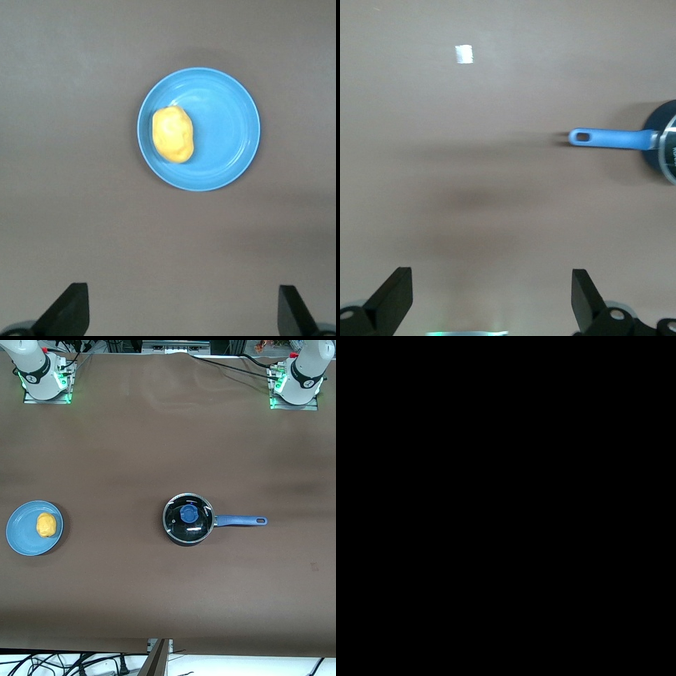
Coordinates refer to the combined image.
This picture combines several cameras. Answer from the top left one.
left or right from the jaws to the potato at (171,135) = left
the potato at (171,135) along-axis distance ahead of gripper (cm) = 33.9
